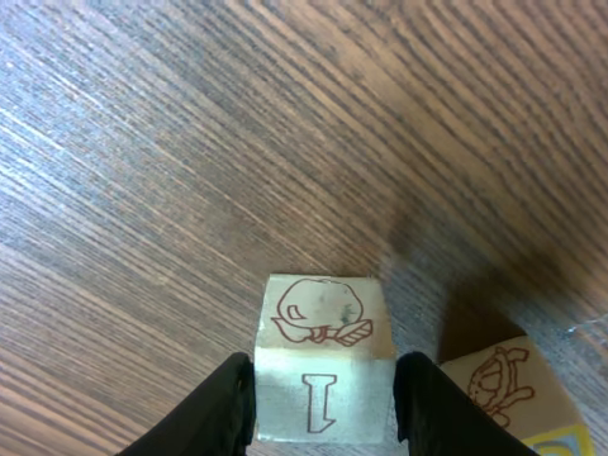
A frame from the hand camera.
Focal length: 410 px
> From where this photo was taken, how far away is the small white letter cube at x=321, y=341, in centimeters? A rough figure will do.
The small white letter cube at x=321, y=341 sits about 9 centimeters away.
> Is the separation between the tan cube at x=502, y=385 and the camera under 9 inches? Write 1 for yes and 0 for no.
1
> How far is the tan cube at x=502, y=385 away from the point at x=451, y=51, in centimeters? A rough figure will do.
That's roughly 9 centimeters.
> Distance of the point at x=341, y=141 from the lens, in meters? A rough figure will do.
Looks like 0.10 meters.
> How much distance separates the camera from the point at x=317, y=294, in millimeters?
That's 104 millimeters.
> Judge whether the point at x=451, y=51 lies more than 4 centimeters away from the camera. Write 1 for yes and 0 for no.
1
